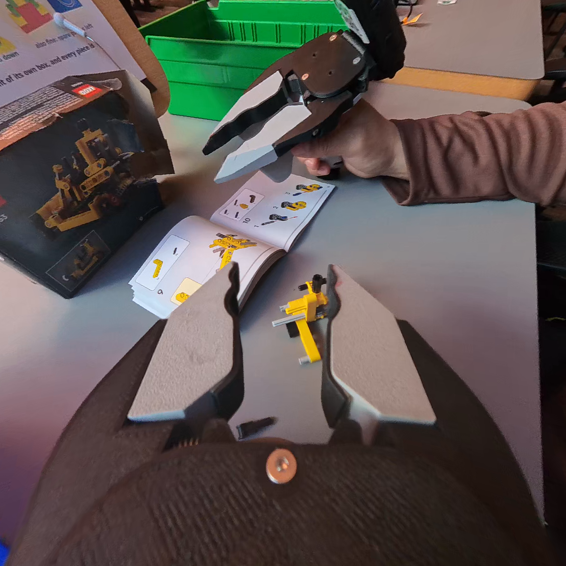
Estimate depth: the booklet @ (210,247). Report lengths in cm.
I'd estimate 22.9 centimeters.
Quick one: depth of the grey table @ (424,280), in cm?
Depth: 23.4 centimeters.
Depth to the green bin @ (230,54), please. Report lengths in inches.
Looks like 13.2 inches.
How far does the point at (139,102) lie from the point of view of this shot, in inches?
Roughly 9.7 inches.
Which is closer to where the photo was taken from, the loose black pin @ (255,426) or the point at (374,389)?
It looks like the point at (374,389) is nearer.
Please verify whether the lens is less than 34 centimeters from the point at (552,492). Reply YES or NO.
YES.
